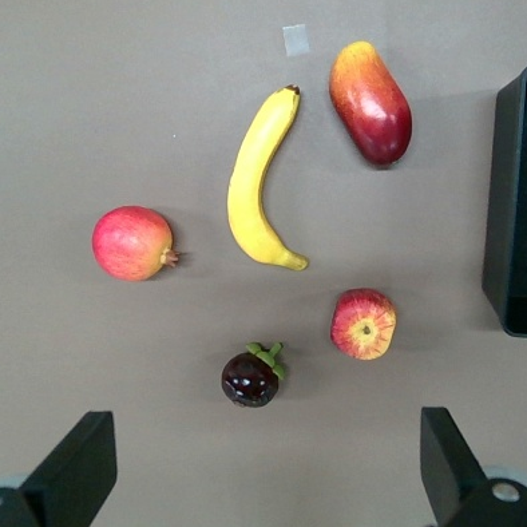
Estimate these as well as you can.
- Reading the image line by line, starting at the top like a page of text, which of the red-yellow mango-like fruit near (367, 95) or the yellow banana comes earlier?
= the red-yellow mango-like fruit
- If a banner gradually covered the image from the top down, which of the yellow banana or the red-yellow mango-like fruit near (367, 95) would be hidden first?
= the red-yellow mango-like fruit
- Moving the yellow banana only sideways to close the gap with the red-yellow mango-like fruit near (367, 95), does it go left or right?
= right
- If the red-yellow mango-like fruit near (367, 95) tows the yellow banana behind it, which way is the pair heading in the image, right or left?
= right
